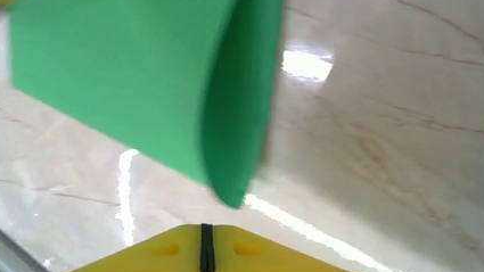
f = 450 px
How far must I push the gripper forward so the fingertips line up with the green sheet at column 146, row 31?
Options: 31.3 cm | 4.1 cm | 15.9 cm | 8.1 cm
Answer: 4.1 cm
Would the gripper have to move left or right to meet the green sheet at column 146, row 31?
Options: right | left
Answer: left
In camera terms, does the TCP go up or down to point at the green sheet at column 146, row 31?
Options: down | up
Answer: up
